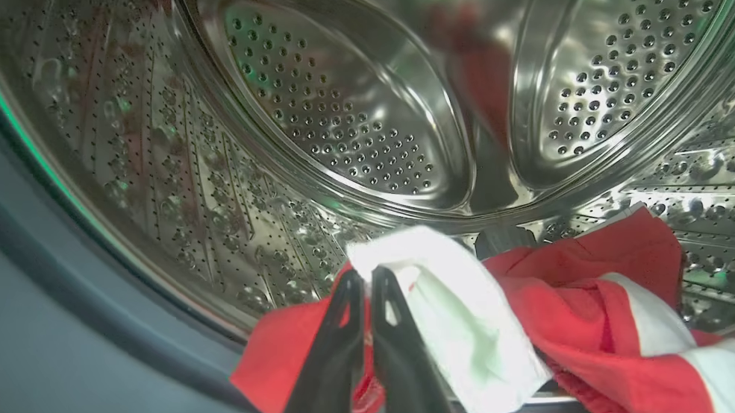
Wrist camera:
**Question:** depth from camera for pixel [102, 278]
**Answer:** 142 mm.

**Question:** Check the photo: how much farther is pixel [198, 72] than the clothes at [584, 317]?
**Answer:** 248 mm.

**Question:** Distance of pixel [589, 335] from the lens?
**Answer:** 120 mm.

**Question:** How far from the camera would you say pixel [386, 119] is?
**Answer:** 402 mm.

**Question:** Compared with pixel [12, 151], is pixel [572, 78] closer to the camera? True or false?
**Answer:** False.

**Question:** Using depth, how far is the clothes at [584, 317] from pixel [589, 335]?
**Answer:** 6 mm.

